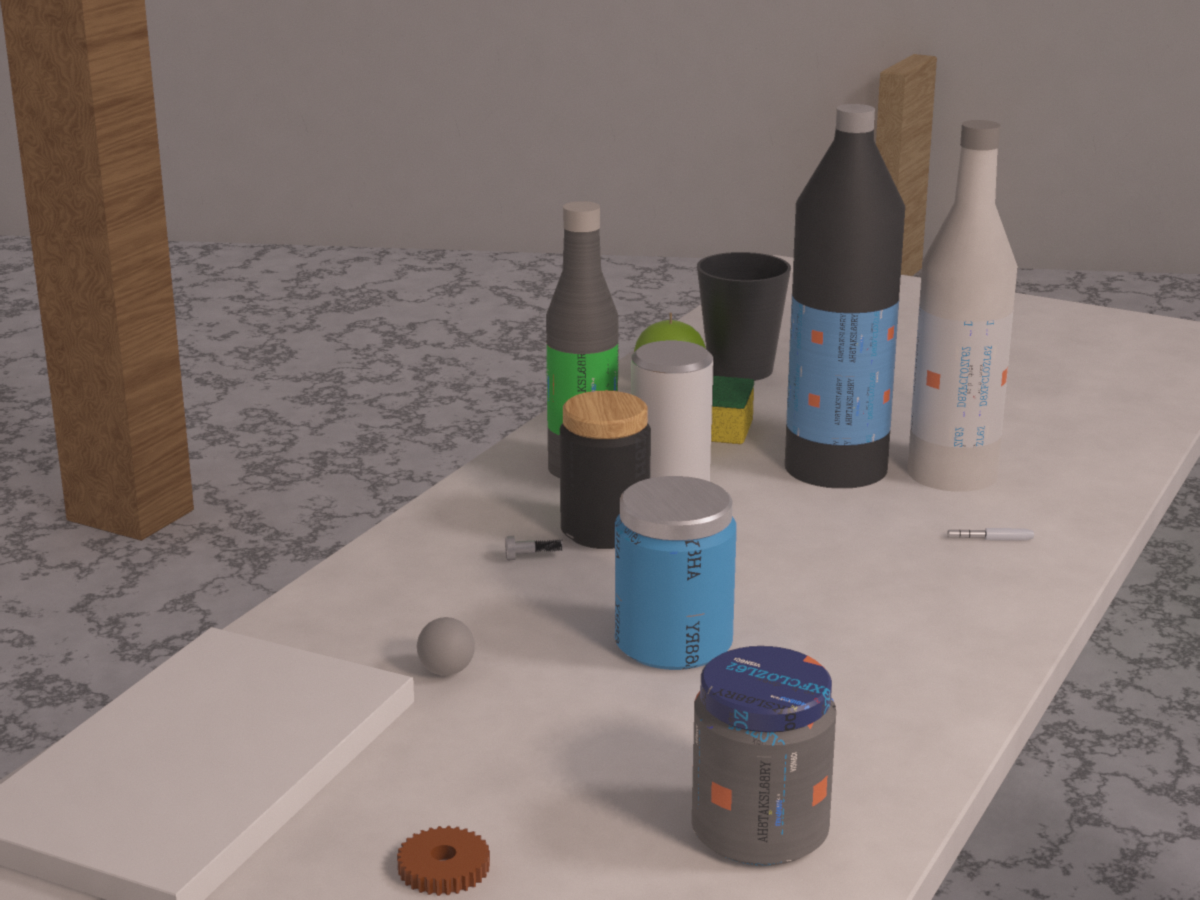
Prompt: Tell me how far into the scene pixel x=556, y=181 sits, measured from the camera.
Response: 4.70 metres.

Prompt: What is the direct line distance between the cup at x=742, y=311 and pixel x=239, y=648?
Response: 0.66 metres.

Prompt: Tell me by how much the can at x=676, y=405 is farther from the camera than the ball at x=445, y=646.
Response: 0.23 metres.

